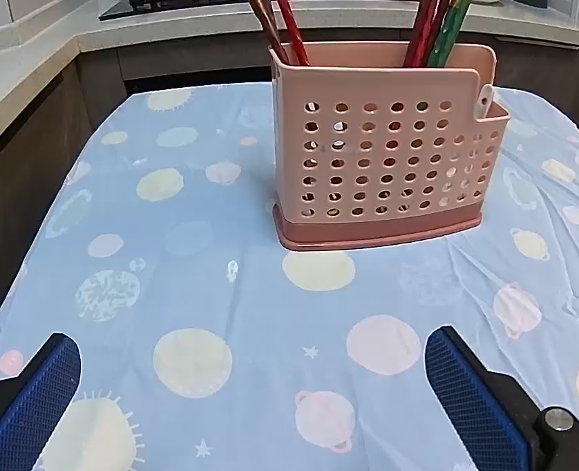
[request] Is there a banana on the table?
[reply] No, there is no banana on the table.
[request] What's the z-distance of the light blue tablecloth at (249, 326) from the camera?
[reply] 27.7 cm
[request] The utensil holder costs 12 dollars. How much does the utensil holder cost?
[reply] The utensil holder costs 12 dollars.
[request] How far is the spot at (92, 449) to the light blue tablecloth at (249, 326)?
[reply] 12.9 cm
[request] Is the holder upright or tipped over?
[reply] Upright
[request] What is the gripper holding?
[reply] The gripper isn't holding anything.
